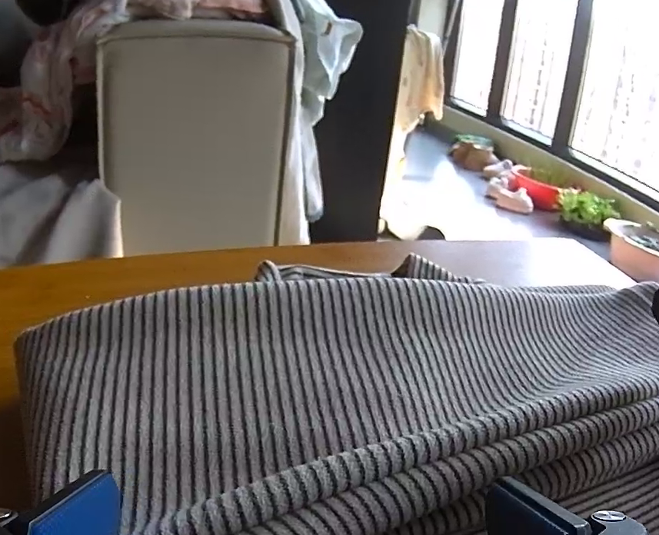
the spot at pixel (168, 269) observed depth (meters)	0.315
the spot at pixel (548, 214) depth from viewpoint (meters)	2.390
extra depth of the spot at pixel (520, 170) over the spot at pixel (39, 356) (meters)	2.436
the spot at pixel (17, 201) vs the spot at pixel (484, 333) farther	spot at pixel (17, 201)
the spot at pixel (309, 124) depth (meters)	1.054
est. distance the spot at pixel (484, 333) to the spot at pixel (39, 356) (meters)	0.161
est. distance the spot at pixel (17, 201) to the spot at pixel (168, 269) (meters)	0.454
